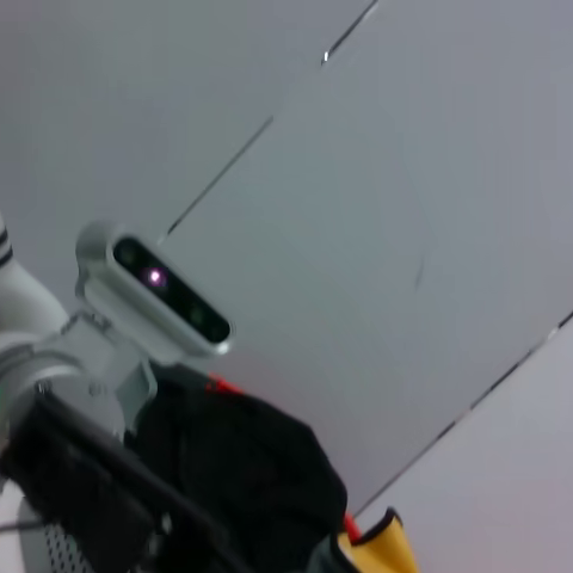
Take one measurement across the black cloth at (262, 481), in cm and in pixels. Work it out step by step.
True size ≈ 20.6 cm
Edge pixels: (160, 380), (322, 539)
Size in the image = √((322 - 160)² + (539 - 380)²) = 227 px
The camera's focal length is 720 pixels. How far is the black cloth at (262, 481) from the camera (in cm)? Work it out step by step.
Distance = focal length × true size / size in the image = 720 × 20.6 / 227 = 65.3 cm
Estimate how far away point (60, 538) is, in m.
0.63
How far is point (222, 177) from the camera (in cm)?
79.9
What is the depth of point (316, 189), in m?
0.81
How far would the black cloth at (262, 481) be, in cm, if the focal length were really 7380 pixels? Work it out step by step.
Distance = focal length × true size / size in the image = 7380 × 20.6 / 227 = 669.7 cm
